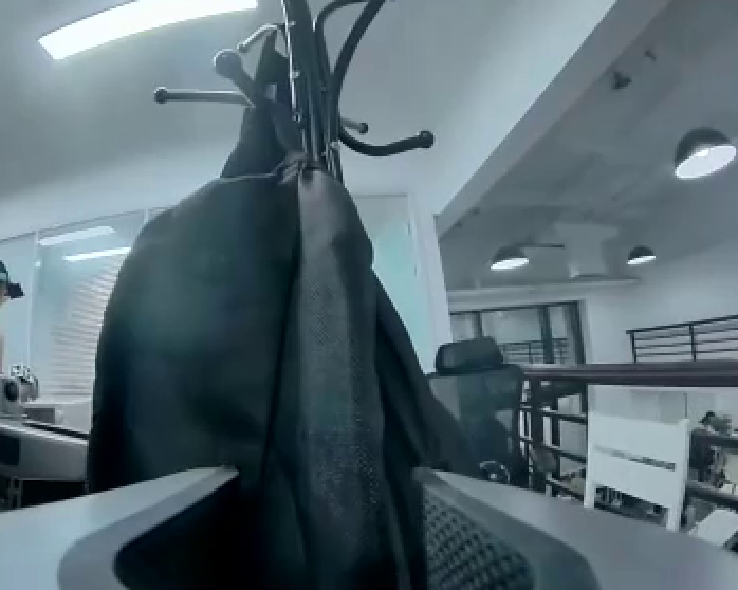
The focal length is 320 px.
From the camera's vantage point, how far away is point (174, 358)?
11.7 centimetres

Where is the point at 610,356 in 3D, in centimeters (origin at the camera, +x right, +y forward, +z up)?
(425.8, 494.5, -100.4)

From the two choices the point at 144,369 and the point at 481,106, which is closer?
the point at 144,369

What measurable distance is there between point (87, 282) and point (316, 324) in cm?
286.2

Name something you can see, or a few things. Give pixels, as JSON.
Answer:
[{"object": "backpack", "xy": [263, 358]}]

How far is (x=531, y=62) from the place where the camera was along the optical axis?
125.1cm

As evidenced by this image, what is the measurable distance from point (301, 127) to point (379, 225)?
224.4cm

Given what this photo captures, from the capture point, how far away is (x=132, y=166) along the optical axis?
2135 millimetres

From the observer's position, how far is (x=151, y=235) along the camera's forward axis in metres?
0.138

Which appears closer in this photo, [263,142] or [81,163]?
[263,142]

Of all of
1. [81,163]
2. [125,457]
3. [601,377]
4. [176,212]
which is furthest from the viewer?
[81,163]

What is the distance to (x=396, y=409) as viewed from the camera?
12.3cm

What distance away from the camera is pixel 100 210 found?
6.708 feet

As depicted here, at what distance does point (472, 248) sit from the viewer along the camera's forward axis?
4810mm

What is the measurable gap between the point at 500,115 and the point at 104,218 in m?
2.902

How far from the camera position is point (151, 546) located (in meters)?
0.052

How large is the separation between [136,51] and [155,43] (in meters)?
0.166

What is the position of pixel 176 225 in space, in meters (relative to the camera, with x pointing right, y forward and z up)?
(-0.095, 0.140, 0.036)
